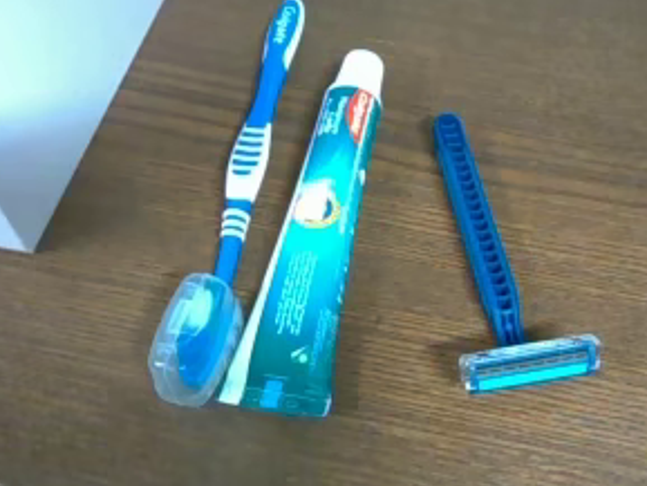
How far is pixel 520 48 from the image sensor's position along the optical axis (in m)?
0.32

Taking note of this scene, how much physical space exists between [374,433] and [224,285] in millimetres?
66

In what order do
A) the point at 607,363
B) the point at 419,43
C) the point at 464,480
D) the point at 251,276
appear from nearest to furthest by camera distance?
1. the point at 464,480
2. the point at 607,363
3. the point at 251,276
4. the point at 419,43

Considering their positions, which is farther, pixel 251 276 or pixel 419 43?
pixel 419 43

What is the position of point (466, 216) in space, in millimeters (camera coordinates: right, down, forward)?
(51, -9, 254)

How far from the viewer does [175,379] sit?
21.4cm

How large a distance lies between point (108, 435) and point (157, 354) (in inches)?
1.20

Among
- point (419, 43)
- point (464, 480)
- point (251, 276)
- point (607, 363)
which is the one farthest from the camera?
point (419, 43)

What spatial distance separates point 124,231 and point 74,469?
0.277ft

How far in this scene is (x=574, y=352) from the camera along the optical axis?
21.4 cm

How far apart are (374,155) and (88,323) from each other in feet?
0.39

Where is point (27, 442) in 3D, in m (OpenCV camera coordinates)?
(-0.087, 0.059, 0.220)

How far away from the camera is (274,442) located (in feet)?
0.71

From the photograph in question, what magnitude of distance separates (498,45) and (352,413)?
0.18 meters

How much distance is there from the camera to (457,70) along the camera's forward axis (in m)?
0.31

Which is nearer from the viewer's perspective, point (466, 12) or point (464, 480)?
point (464, 480)

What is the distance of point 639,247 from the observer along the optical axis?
255 millimetres

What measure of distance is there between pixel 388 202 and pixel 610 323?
0.09 m

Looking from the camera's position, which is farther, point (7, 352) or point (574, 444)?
point (7, 352)

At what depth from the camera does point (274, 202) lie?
26.9cm

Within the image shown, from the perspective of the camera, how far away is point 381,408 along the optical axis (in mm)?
223

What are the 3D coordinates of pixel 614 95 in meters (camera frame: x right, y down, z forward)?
(0.124, -0.062, 0.300)

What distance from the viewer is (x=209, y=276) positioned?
0.752 ft
